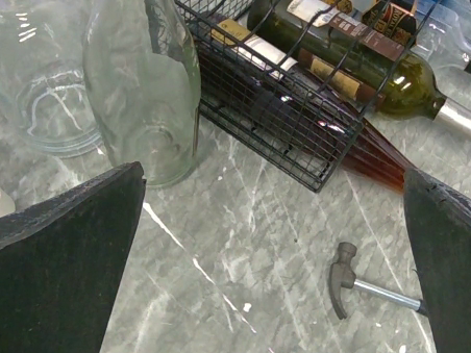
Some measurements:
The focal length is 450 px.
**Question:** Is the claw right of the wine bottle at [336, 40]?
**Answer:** No.

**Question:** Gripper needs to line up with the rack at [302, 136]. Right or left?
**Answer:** Right.

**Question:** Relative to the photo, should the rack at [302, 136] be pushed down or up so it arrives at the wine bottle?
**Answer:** Up.

